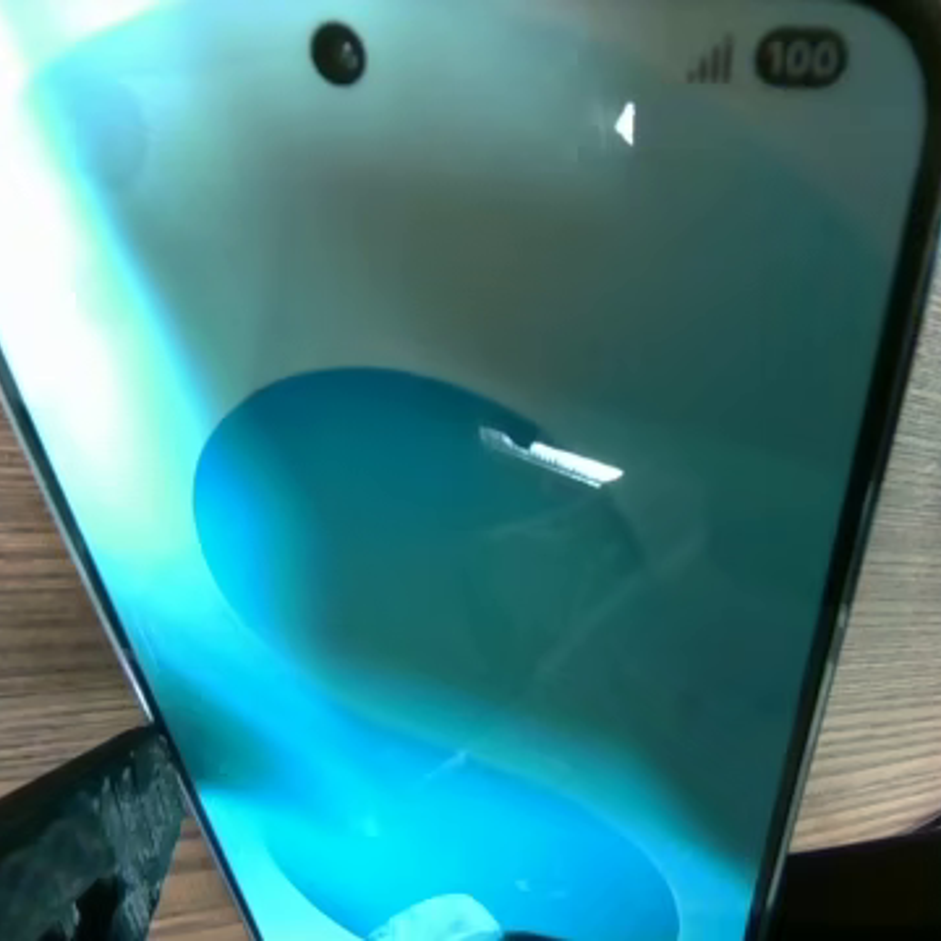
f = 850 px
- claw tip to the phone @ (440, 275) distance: 60 mm
